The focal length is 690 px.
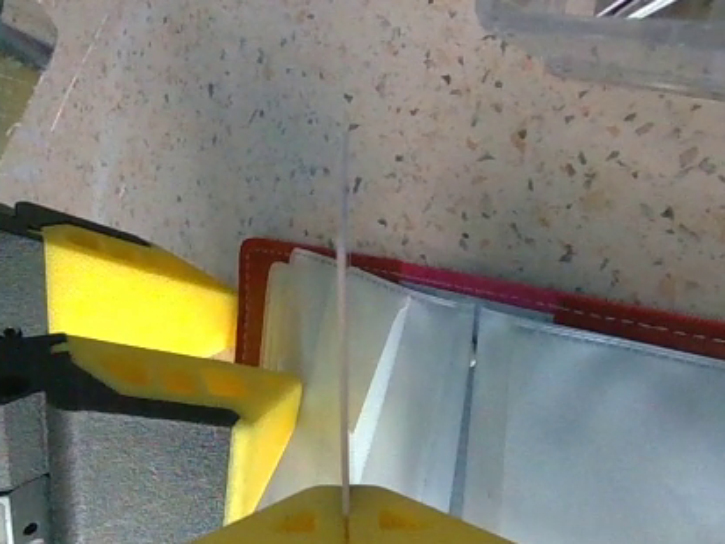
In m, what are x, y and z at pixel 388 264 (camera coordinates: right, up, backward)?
(0.006, 0.002, -0.164)

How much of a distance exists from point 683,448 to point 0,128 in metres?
0.121

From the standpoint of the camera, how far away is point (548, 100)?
13.4 centimetres

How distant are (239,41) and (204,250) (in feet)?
0.220

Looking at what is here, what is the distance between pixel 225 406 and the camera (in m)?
0.142

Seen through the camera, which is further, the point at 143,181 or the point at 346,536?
the point at 143,181

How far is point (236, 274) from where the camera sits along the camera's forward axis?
21.2cm

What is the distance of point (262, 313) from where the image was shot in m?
0.198

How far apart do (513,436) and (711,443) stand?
3.6cm

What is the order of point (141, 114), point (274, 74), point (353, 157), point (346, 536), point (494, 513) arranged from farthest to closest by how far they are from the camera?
point (141, 114)
point (274, 74)
point (353, 157)
point (494, 513)
point (346, 536)

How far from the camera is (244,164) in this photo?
20.5 centimetres

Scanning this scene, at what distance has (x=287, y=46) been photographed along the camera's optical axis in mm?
188

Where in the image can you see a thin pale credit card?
[343, 304]

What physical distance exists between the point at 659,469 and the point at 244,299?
4.83 inches

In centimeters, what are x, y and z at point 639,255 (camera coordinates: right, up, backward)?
(4.9, 0.3, -12.3)

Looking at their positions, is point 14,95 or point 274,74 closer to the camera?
point 14,95

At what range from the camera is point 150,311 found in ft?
0.627

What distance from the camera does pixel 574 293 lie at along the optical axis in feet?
0.434
